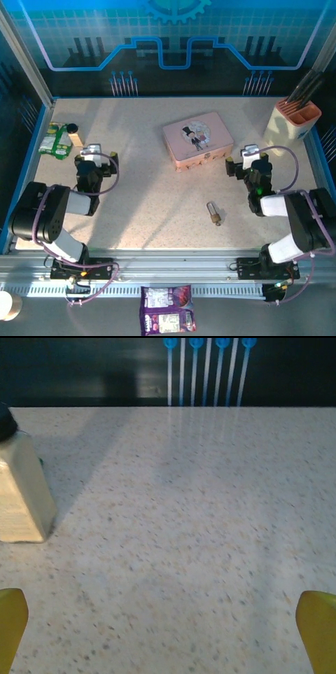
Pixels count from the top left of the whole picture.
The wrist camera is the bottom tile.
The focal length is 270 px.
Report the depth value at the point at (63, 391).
It's roughly 43.5 centimetres from the lens.

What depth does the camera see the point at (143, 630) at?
Depth: 17.5 centimetres.

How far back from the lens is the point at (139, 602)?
18.9 centimetres or so.

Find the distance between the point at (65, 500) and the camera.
It's 26.7 centimetres away.

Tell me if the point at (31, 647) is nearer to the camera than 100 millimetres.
No

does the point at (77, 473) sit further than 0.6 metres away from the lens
No

